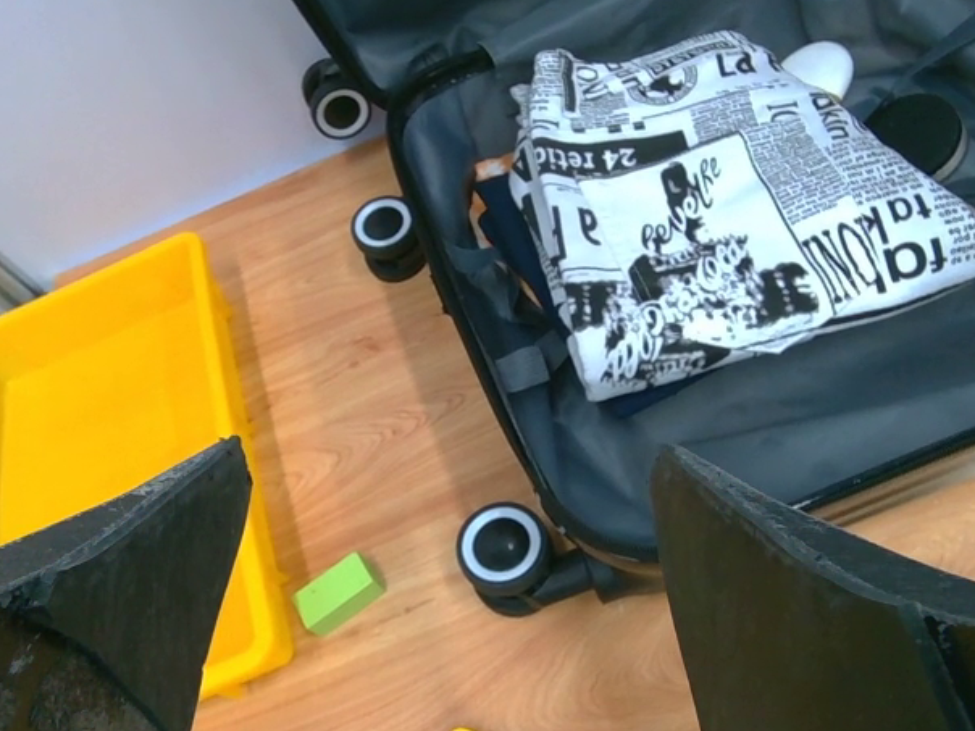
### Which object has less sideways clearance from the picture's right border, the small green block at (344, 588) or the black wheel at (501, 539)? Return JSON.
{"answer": "the black wheel"}

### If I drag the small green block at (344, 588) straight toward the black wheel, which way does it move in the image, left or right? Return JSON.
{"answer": "right"}

